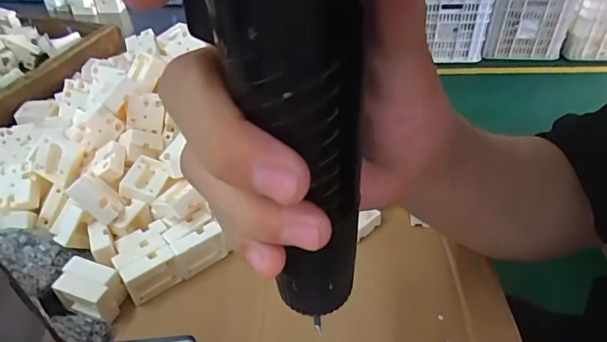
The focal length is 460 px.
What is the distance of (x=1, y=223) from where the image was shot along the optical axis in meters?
0.322

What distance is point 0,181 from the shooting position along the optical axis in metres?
0.348

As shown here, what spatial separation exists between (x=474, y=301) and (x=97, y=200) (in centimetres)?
26.0

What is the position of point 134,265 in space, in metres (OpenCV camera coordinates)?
(-0.111, 0.062, 0.300)

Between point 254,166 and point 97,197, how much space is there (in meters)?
0.237

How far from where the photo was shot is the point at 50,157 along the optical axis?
0.341 meters

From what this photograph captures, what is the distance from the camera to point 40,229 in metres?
0.336

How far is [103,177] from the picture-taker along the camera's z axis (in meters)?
0.334

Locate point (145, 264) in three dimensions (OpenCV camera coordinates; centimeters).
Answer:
(-10.4, 6.1, 29.9)

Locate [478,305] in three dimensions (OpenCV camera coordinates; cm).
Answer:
(11.3, 8.7, 29.5)

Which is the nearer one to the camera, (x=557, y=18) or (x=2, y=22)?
(x=2, y=22)

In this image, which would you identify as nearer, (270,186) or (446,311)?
(270,186)

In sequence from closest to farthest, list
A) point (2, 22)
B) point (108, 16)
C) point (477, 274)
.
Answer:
point (477, 274), point (2, 22), point (108, 16)

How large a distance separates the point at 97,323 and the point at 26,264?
59 millimetres

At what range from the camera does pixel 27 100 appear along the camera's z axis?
466 millimetres

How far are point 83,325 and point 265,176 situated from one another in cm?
22.8

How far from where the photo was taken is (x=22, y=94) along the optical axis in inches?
18.19

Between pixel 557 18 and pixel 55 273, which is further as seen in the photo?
pixel 557 18

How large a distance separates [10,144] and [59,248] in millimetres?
185

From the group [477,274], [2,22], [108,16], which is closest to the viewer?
[477,274]

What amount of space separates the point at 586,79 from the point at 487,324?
7.275ft

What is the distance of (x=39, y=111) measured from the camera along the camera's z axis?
1.523 ft

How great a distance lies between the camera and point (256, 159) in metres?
0.113
